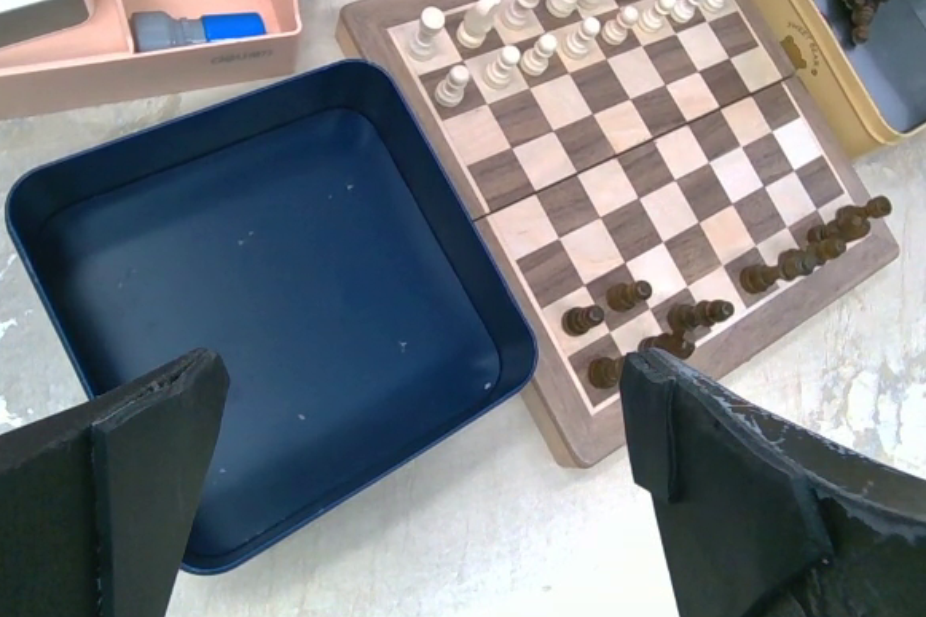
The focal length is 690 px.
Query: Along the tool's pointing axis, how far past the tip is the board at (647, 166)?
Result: The board at (647, 166): 23.7 centimetres.
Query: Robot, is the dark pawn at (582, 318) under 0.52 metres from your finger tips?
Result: yes
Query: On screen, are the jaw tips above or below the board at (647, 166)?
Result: The jaw tips appear below the board at (647, 166) in the shot.
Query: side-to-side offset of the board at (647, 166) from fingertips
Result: Around 11.8 centimetres right.
